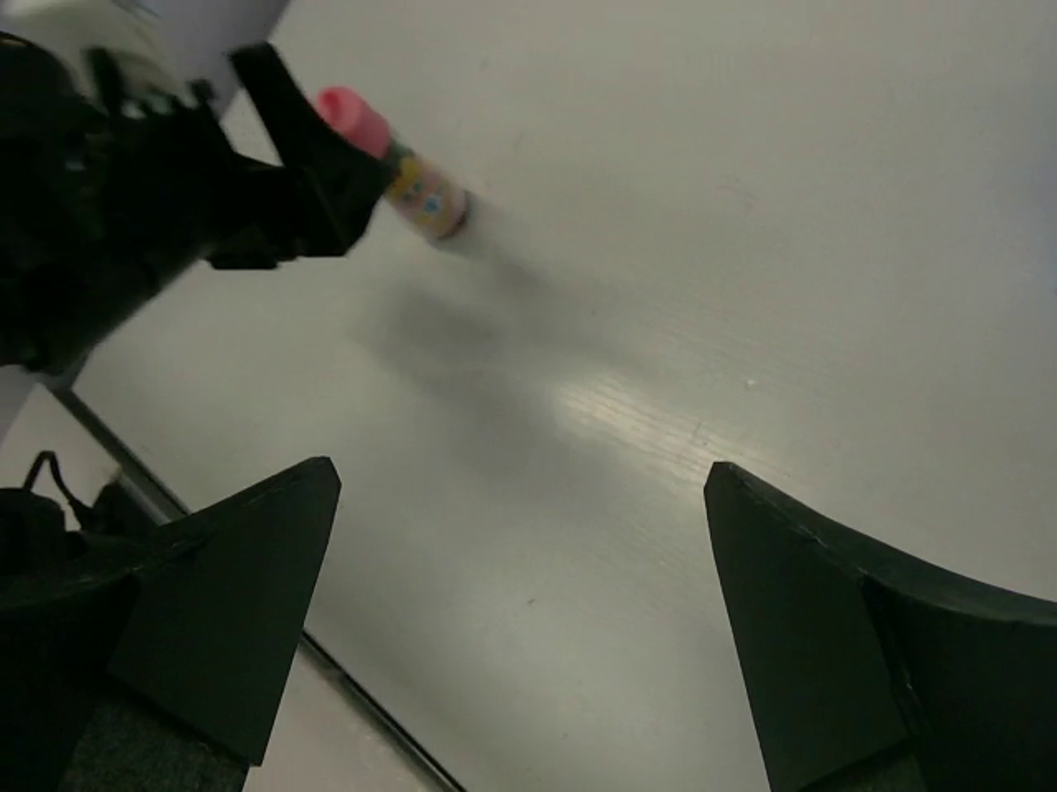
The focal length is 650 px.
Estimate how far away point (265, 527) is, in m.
0.11
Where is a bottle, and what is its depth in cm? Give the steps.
Pixel: (426, 198)
Endpoints: (317, 98), (461, 228)
Span in the image = sqrt((461 - 317)^2 + (228 - 98)^2) = 194 px
Real span ≈ 12.8 cm
Distance from the camera = focal length * real span / span in the image = 650 * 12.8 / 194 = 42.9 cm
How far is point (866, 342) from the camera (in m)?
0.34
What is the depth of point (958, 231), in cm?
32.9
